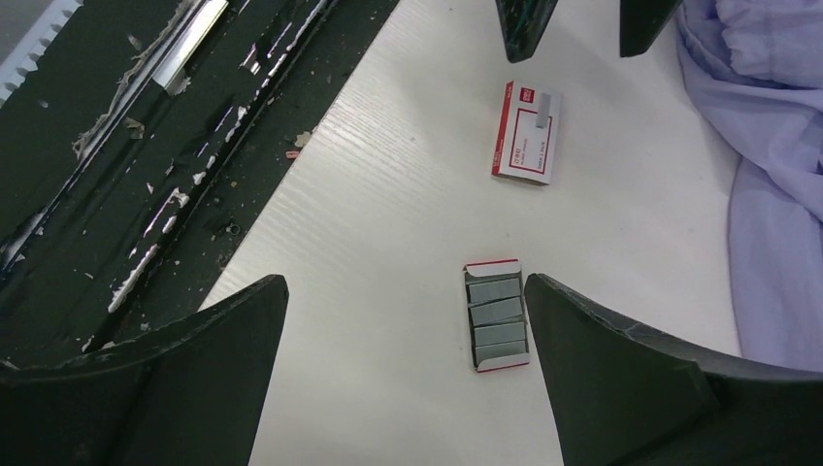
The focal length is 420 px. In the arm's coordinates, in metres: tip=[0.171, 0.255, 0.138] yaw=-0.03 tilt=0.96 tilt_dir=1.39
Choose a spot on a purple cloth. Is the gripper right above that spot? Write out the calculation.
Purple cloth: at (749, 49)
Where the gripper would land: (366, 270)
Offset right in the image ≈ 0.248 m
Offset up in the image ≈ 0.146 m
Image right, in the arm's axes = (cos(yaw), sin(yaw)) = (cos(-0.03), sin(-0.03)) = (1.000, -0.030)
Image up, in the arm's axes = (-sin(yaw), cos(yaw)) = (0.030, 1.000)
Move = offset right × image right + offset up × image up = 0.248 × (1.000, -0.030) + 0.146 × (0.030, 1.000) = (0.252, 0.139) m
New position = tip + move = (0.171, 0.255) + (0.252, 0.139) = (0.423, 0.394) m
Distance to move = √(0.252² + 0.139²) = 0.288 m
Lined up (within 0.02 m)? 0.288 ≥ 0.02, so no
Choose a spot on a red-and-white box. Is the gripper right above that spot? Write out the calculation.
Red-and-white box: at (527, 136)
Where the gripper would land: (366, 270)
Offset right in the image ≈ 0.110 m
Offset up in the image ≈ 0.092 m
Image right, in the arm's axes = (cos(yaw), sin(yaw)) = (cos(-0.03), sin(-0.03)) = (1.000, -0.030)
Image up, in the arm's axes = (-sin(yaw), cos(yaw)) = (0.030, 1.000)
Move = offset right × image right + offset up × image up = 0.110 × (1.000, -0.030) + 0.092 × (0.030, 1.000) = (0.113, 0.089) m
New position = tip + move = (0.171, 0.255) + (0.113, 0.089) = (0.284, 0.344) m
Distance to move = √(0.113² + 0.089²) = 0.144 m
Lined up (within 0.02 m)? 0.144 ≥ 0.02, so no
